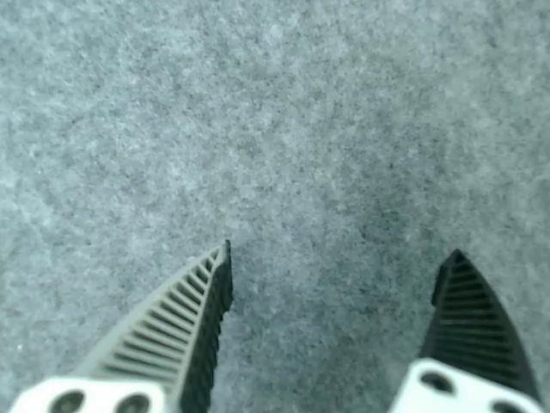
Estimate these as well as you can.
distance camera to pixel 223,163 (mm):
138
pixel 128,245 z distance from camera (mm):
134
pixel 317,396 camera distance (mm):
147
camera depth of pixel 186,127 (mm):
136
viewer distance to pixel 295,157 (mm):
142
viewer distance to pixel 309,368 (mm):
146
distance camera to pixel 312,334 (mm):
145
